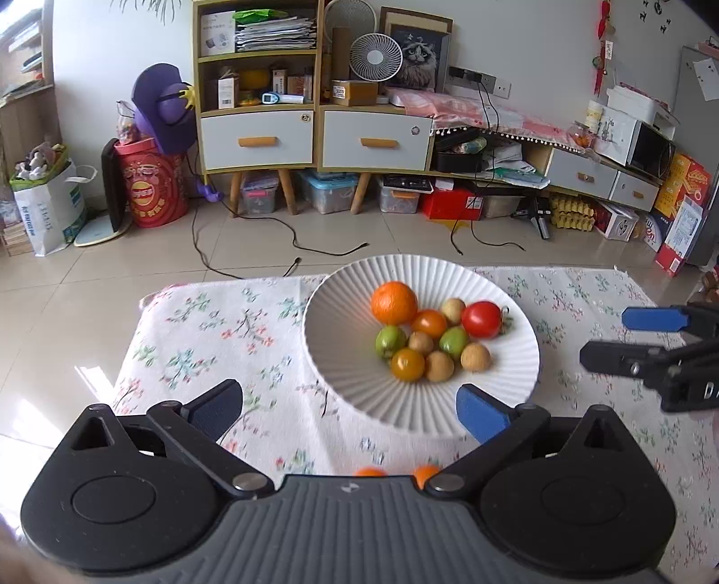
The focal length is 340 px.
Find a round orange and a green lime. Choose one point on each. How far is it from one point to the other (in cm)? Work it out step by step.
Round orange: at (393, 303), depth ≈ 29.0 cm
Green lime: at (390, 339), depth ≈ 27.9 cm
Gap across the image ≈ 3.1 cm
Depth gap = 29.0 - 27.9 = 1.1 cm
Straight-line distance = √(gap across the image² + depth gap²) = √(3.1² + 1.1²) = 3.3 cm
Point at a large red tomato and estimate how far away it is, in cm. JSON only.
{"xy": [480, 317], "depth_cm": 28.2}
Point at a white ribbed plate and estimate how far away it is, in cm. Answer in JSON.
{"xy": [340, 329], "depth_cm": 29.0}
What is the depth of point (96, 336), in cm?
70.6
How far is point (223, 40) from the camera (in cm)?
70.7
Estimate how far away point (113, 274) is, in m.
0.884
